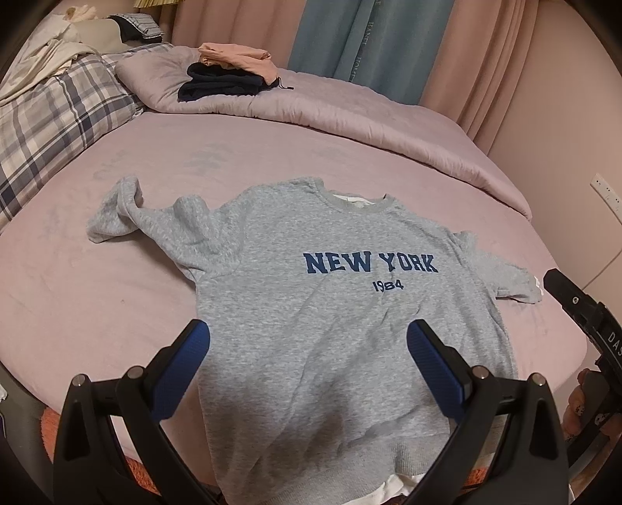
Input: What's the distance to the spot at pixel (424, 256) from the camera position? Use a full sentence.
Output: The spot at pixel (424, 256) sits 35.2 centimetres from the camera.
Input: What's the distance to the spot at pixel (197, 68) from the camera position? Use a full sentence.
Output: The spot at pixel (197, 68) sits 48.3 centimetres from the camera.
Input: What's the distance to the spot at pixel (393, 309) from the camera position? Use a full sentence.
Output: The spot at pixel (393, 309) sits 26.7 centimetres from the camera.
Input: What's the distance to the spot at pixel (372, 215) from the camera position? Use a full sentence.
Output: The spot at pixel (372, 215) sits 38.5 centimetres from the camera.
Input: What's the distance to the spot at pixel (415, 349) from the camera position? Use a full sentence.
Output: The spot at pixel (415, 349) sits 9.9 centimetres from the camera.
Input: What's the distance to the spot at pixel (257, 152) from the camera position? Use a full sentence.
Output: The spot at pixel (257, 152) sits 46.6 centimetres from the camera.
